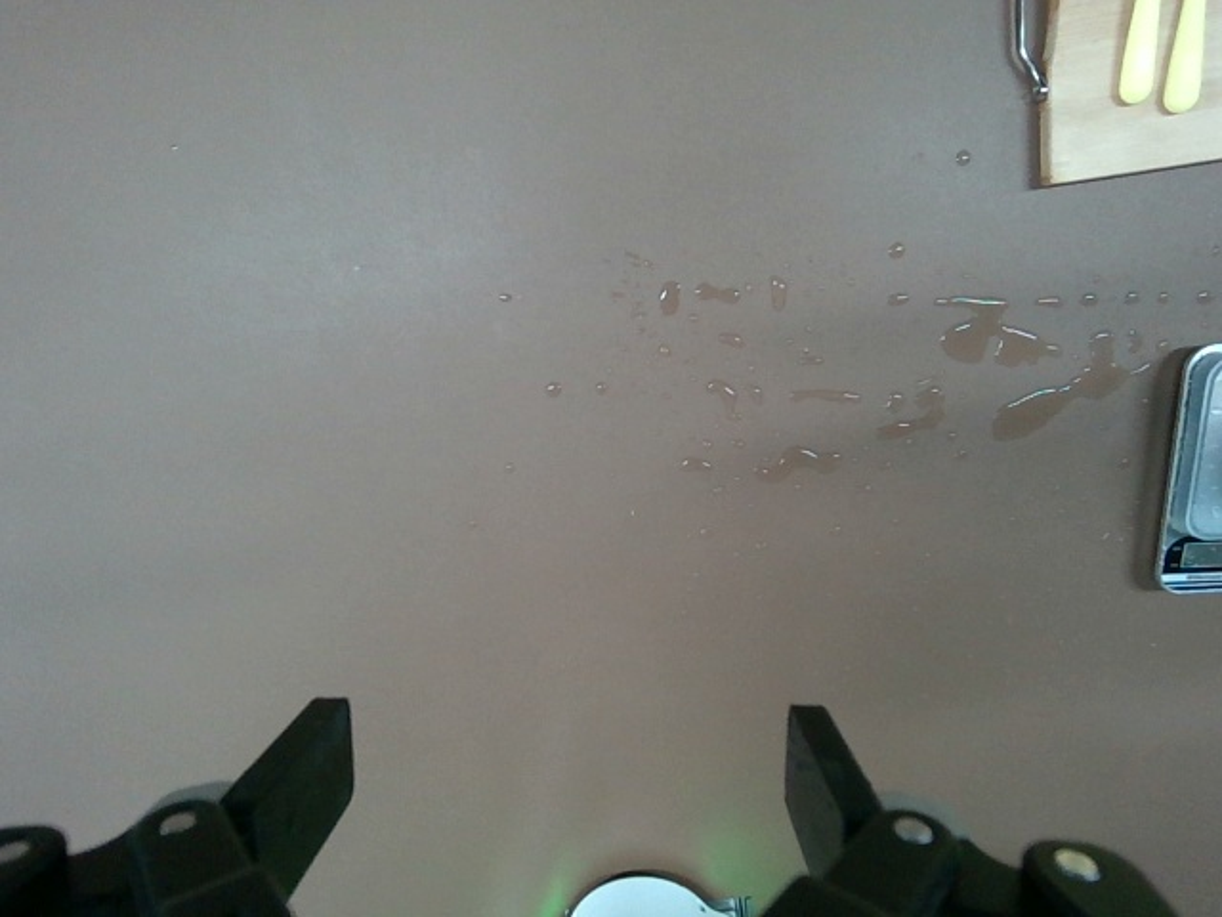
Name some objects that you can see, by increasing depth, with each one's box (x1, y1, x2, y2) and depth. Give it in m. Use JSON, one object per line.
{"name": "yellow utensil", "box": [1119, 0, 1161, 105], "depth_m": 0.510}
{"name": "yellow utensil", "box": [1163, 0, 1207, 115], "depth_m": 0.511}
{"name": "wooden cutting board", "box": [1041, 0, 1222, 185], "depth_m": 0.524}

